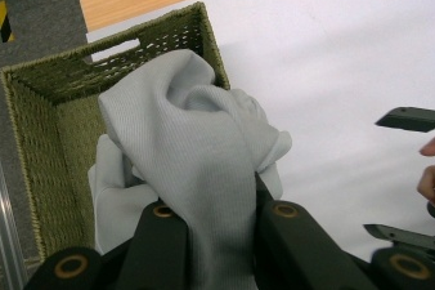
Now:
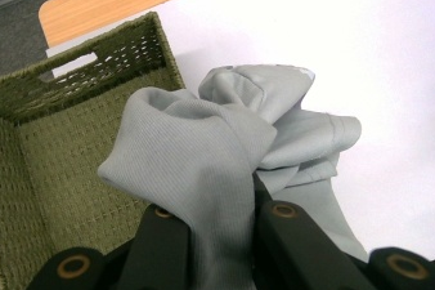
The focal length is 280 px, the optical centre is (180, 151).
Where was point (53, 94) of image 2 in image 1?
[93, 76]
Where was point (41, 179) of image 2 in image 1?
[75, 158]
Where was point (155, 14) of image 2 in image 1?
[202, 5]
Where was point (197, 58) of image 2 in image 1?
[233, 51]
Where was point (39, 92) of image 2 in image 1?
[80, 73]
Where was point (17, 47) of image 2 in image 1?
[45, 29]
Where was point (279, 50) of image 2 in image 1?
[316, 48]
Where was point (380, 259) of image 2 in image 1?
on the gripper
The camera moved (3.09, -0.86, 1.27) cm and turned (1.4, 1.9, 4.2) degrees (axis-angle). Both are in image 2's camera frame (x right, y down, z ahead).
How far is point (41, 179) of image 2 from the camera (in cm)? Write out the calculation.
Match in image 1: (75, 158)
Lens distortion: small
With the camera's turn undone = (75, 158) rotated by (-1.4, -1.9, -4.2) degrees = (65, 173)
Parallax in x = 65 - 41 = 24 px
Pixels from centre = 65 - 180 = -115 px
Depth = (focal length · move right - pixels from centre · move ahead) / parallax = (280 · 3.09 - (-115) · 1.27) / 24 = (865.2 - (-146.05)) / 24 = 1011.25 / 24 = 42.1 cm
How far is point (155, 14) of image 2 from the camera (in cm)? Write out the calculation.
Match in image 1: (202, 5)
Lens distortion: small
With the camera's turn undone = (202, 5) rotated by (-1.4, -1.9, -4.2) degrees = (182, 13)
Parallax in x = 182 - 155 = 27 px
Pixels from centre = 182 - 180 = 2 px
Depth = (focal length · move right - pixels from centre · move ahead) / parallax = (280 · 3.09 - 2 · 1.27) / 27 = (865.2 - 2.54) / 27 = 862.66 / 27 = 32.0 cm
